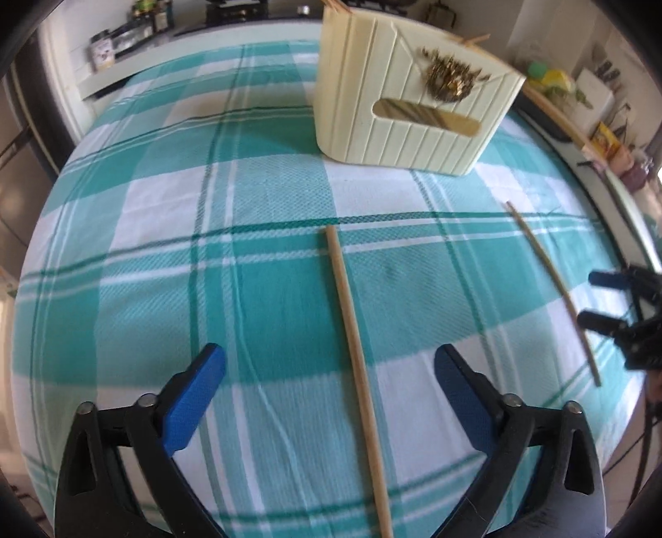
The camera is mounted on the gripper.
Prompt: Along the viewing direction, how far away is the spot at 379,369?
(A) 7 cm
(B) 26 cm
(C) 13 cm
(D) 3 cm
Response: (C)

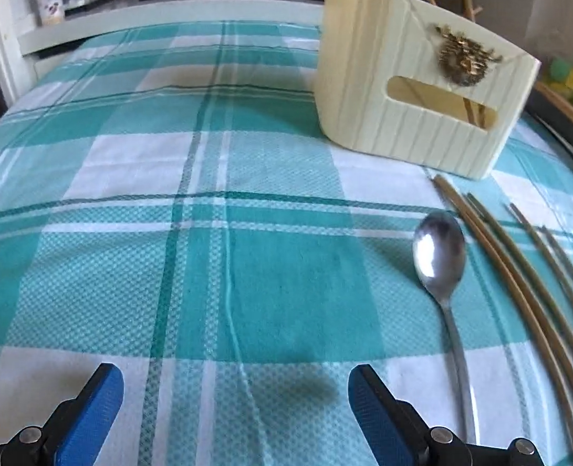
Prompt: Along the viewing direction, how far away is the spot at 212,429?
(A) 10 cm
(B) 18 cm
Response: (A)

